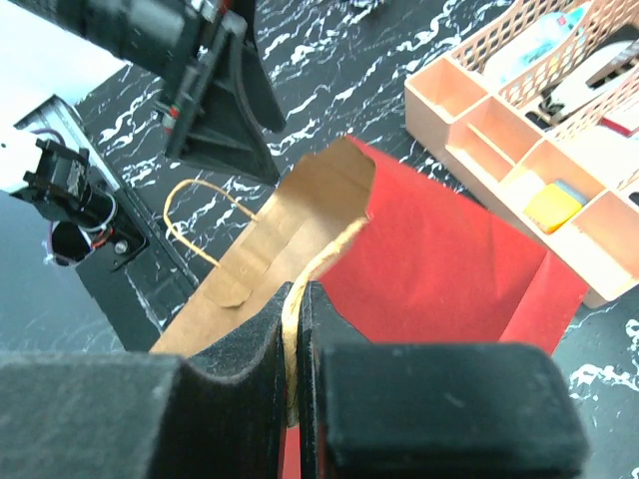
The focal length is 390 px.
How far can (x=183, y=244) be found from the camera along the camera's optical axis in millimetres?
556

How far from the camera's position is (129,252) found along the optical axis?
0.568 m

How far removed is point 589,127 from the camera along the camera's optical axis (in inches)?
18.78

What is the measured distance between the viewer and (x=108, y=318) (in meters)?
0.538

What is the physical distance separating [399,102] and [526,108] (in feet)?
0.556

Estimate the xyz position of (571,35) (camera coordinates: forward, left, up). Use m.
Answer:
(0.442, -0.286, 0.237)

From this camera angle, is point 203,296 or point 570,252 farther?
point 570,252

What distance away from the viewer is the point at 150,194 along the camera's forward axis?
0.603 m

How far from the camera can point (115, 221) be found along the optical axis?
1.893 feet

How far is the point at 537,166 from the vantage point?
44.7 cm

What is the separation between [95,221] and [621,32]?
2.427 feet

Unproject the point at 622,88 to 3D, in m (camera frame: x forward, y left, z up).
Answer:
(0.438, -0.341, 0.175)

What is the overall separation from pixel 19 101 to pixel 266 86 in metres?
0.612

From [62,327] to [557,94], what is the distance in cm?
72.8

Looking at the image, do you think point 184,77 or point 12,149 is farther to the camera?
point 12,149

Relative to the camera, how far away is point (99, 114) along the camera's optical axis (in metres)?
0.695

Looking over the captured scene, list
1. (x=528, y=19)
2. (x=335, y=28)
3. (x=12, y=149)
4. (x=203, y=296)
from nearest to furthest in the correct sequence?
(x=203, y=296)
(x=12, y=149)
(x=528, y=19)
(x=335, y=28)

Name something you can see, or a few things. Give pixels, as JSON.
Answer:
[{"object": "twine handle", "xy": [324, 254]}]
